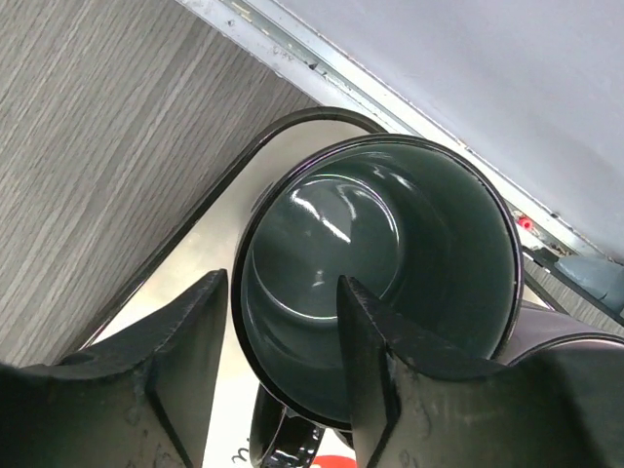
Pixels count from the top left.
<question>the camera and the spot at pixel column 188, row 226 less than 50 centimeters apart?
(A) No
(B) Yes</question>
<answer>(B) Yes</answer>
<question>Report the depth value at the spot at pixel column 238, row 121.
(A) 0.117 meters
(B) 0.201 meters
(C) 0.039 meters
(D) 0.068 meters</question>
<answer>(B) 0.201 meters</answer>
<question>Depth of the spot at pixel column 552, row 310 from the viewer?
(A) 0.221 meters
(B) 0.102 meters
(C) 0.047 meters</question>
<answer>(A) 0.221 meters</answer>
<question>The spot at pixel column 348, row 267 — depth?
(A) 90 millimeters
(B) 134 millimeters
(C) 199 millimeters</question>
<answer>(C) 199 millimeters</answer>
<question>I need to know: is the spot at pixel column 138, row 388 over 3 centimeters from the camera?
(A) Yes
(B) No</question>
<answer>(A) Yes</answer>
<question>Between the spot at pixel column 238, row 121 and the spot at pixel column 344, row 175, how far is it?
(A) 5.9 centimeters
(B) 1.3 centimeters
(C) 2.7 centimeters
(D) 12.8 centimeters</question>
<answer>(A) 5.9 centimeters</answer>
